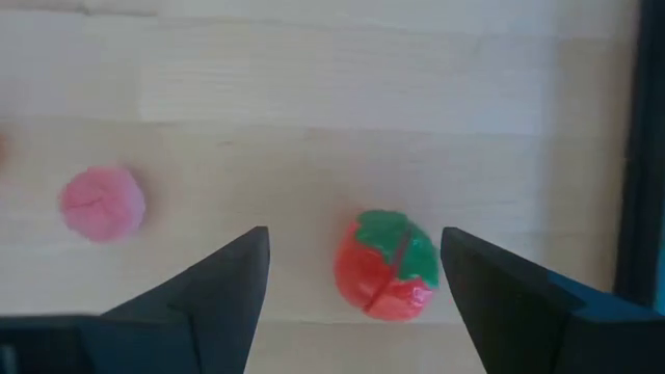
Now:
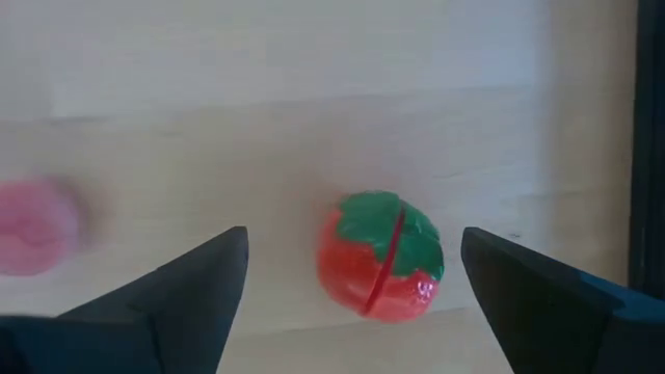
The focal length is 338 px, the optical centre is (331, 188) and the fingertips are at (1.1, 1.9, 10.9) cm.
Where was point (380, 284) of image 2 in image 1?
[384, 284]
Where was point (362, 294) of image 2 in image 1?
[368, 291]
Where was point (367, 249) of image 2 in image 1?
[377, 255]
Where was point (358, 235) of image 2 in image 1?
[371, 242]
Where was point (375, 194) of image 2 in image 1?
[388, 213]
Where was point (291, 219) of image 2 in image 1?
[316, 225]
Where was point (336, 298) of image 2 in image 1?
[345, 295]
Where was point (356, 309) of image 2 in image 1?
[361, 305]
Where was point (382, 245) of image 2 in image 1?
[390, 253]
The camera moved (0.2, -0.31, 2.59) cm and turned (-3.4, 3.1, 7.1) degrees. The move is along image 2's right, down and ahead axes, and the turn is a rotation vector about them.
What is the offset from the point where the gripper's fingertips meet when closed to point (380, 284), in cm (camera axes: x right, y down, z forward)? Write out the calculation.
In image 1: (384, 284)
Lens distortion: small
Corrected for the turn = (384, 284) rotated by (3.4, -3.1, -7.1) degrees = (375, 256)
Disparity in y = 256 − 284 = -28 px
Pixels from centre = 256 − 188 = 68 px
Depth = (focal length × move down − pixels from centre × move ahead) / disparity = (338 × (-0.31) − 68 × 2.59) / (-28) = (-104.78 − 176.12) / (-28) = -280.9 / (-28) = 10.0 cm
Right of the camera = (x − centre x) × depth / focal length = (380 − 331) × 10.0 / 338 = 1.4 cm
Down from the camera = (y − centre y) × depth / focal length = (284 − 188) × 10.0 / 338 = 2.8 cm
Offset = (right, down, depth) − fingertips = (1.4, 2.8, 10.0) − (1.1, 1.9, 10.9) = (0.3, 0.9, -0.9) cm
Between the fingers? yes
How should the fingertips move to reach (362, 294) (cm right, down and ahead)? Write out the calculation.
In image 1: (368, 291)
Lens distortion: small
Corrected for the turn = (368, 291) rotated by (3.4, -3.1, -7.1) degrees = (360, 265)
Disparity in y = 265 − 294 = -29 px
Pixels from centre = 265 − 188 = 77 px
Depth = (focal length × move down − pixels from centre × move ahead) / disparity = (338 × (-0.31) − 77 × 2.59) / (-29) = (-104.78 − 199.43) / (-29) = -304.21 / (-29) = 10.5 cm
Right of the camera = (x − centre x) × depth / focal length = (362 − 331) × 10.5 / 338 = 1.0 cm
Down from the camera = (y − centre y) × depth / focal length = (294 − 188) × 10.5 / 338 = 3.3 cm
Offset = (right, down, depth) − fingertips = (1.0, 3.3, 10.5) − (1.1, 1.9, 10.9) = (-0.1, 1.4, -0.4) cm
Between the fingers? maybe
